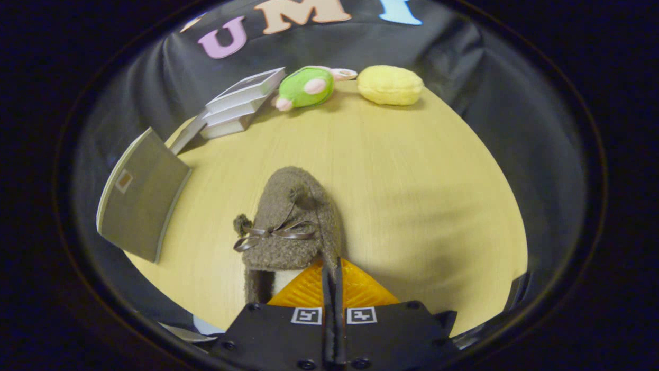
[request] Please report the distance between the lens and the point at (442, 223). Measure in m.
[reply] 0.187 m
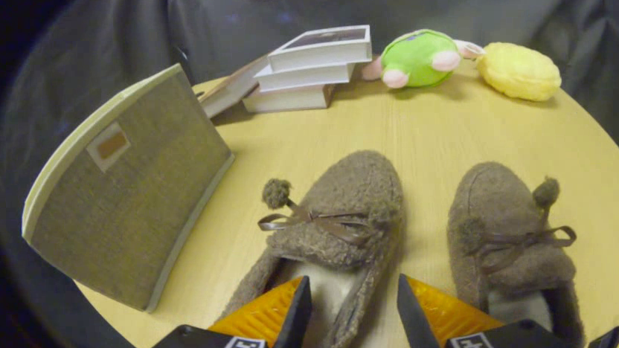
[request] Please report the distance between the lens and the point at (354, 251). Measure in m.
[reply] 0.132 m
